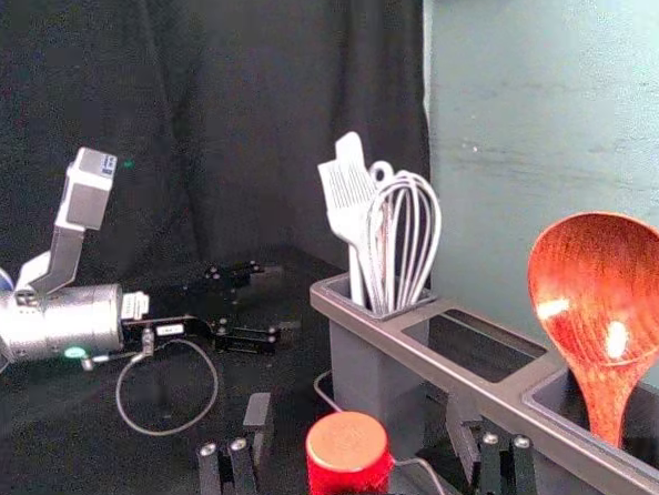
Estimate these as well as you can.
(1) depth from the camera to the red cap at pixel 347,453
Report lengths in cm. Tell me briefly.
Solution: Depth: 14.7 cm.
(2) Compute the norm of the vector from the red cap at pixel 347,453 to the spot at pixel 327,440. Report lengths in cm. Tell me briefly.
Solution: ~0.9 cm
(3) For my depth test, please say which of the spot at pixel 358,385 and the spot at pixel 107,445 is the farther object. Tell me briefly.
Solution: The more distant is the spot at pixel 107,445.
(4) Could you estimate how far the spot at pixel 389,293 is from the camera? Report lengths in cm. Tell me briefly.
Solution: I'd estimate 28.2 cm.
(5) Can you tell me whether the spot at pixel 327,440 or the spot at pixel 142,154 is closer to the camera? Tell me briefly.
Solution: Going with the spot at pixel 327,440.
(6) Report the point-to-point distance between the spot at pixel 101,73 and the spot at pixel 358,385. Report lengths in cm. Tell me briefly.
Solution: roughly 63.9 cm
